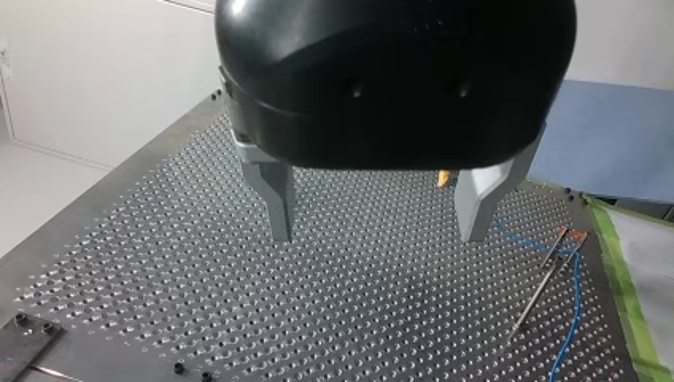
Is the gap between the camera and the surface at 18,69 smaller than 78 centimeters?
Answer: no
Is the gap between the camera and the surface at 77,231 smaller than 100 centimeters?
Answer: yes
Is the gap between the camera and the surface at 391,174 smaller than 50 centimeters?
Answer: no
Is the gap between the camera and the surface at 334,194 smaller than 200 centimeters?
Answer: yes
